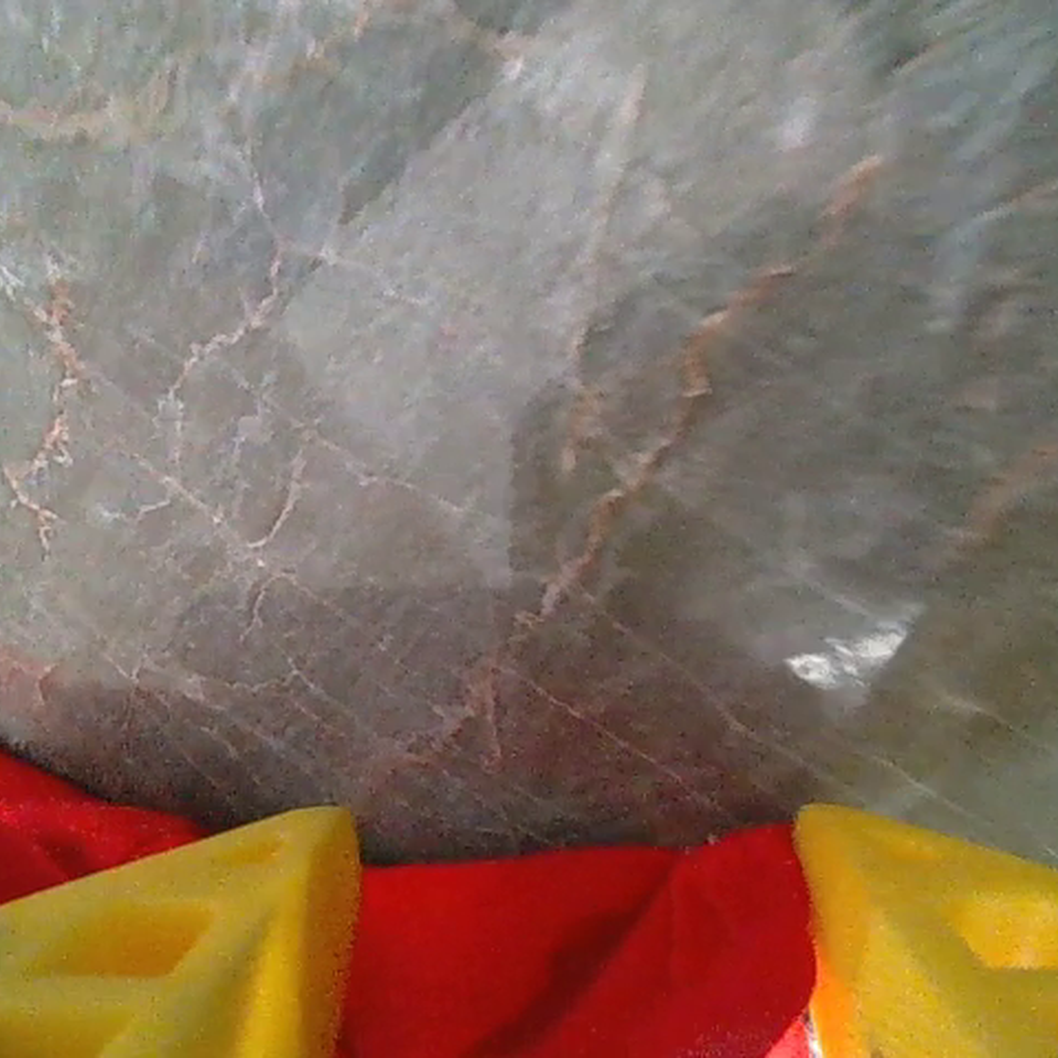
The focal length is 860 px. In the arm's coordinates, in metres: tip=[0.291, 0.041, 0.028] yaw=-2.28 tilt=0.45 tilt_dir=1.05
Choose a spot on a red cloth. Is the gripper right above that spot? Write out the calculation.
Red cloth: pixel (638, 953)
Where the gripper would land: (616, 772)
Offset right in the picture ≈ 0.009 m
Offset up in the picture ≈ -0.011 m
Picture right, in the arm's axes = (cos(yaw), sin(yaw)) = (cos(-2.28), sin(-2.28)) = (-0.651, -0.759)
Picture up, in the arm's axes = (-sin(yaw), cos(yaw)) = (0.759, -0.651)
Move = offset right * picture right + offset up * picture up = 0.009 * (-0.651, -0.759) + (-0.011) * (0.759, -0.651) = (-0.014, 0.000) m
Goal = tip + move = (0.291, 0.041) + (-0.014, 0.000) = (0.277, 0.041) m
Distance to move = sqrt((-0.014)^2 + 0.000^2) = 0.014 m
Lined up (within 0.02 m)? 0.014 < 0.02, so yes
